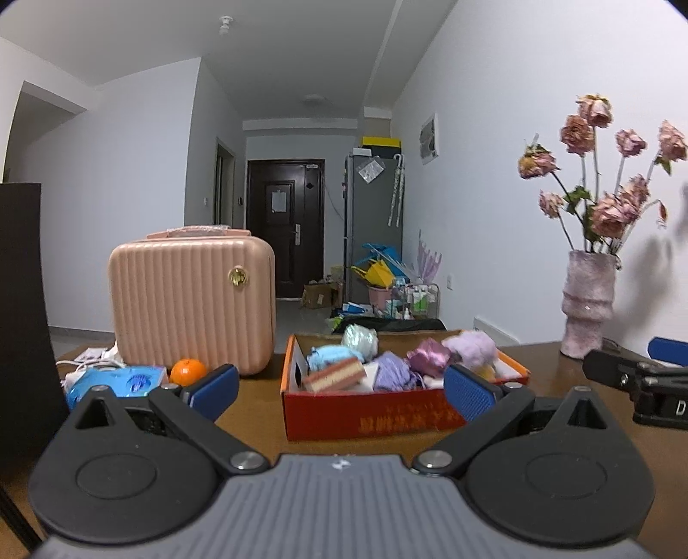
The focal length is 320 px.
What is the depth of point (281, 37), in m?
2.05
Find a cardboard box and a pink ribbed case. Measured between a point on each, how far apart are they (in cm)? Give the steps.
Cardboard box: pixel (316, 296), depth ≈ 426.7 cm
Pink ribbed case: pixel (187, 296), depth ≈ 47.6 cm
Gap in the image plane ≈ 13.2 cm
Depth gap = 426.7 − 47.6 = 379.1 cm
Straight-line distance = √(gap in the image plane² + depth gap²) = √(13.2² + 379.1²) = 379.3 cm
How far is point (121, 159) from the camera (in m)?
2.27
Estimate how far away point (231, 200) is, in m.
3.82
